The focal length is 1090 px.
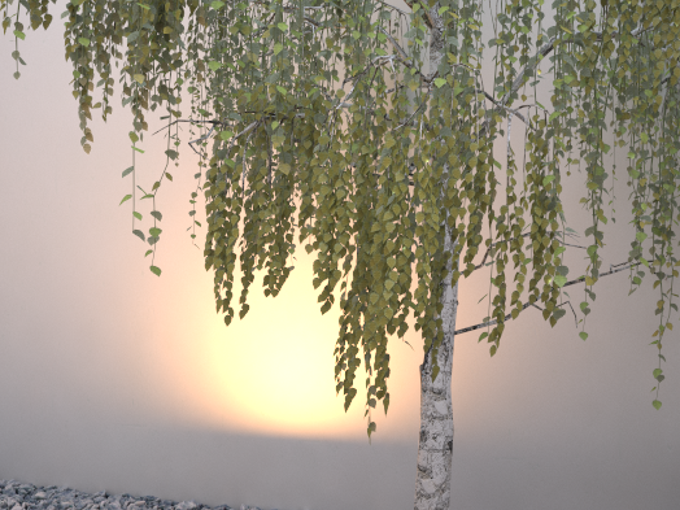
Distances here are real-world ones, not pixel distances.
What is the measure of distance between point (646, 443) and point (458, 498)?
0.73m

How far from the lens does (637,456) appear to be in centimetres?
358

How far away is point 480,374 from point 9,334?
206 cm

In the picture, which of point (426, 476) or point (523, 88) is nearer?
point (426, 476)

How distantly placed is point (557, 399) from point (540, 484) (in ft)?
1.02

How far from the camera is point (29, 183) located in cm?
485

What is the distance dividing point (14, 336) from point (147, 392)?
66cm

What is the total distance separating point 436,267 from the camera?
97.3 inches

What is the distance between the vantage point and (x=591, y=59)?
100 inches

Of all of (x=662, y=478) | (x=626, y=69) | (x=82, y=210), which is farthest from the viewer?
(x=82, y=210)

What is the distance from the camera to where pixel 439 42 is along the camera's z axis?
3.28 m

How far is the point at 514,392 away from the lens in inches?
150

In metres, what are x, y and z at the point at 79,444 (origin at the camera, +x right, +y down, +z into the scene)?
(-0.99, 0.76, 4.75)

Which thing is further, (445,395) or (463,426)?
(463,426)

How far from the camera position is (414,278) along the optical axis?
3998 mm

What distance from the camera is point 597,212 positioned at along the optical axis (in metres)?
2.56

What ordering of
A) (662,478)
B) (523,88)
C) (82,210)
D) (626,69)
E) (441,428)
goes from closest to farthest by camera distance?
(626,69) → (441,428) → (662,478) → (523,88) → (82,210)

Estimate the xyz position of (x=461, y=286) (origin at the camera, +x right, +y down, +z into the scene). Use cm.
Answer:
(42, 11, 391)

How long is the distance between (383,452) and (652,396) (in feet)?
3.41

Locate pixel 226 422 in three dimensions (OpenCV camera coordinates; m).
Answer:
(-0.41, 0.64, 4.40)

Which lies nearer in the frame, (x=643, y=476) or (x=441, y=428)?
(x=441, y=428)

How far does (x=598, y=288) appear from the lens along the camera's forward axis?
3.65m

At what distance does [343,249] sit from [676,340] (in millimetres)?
1601
